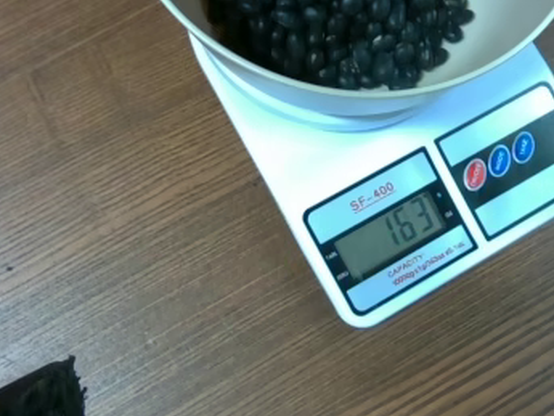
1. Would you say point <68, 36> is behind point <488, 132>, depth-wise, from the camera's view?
Yes
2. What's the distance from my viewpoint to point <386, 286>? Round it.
Measured from the camera, point <386, 286> is 24 cm away.
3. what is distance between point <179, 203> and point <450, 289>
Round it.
Measured point to point, point <179, 203> and point <450, 289> are 14 cm apart.
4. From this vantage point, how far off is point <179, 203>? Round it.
Along the camera's viewing axis, point <179, 203> is 27 cm out.
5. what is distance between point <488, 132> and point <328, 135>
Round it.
A straight line from point <488, 132> to point <328, 135> would be 8 cm long.
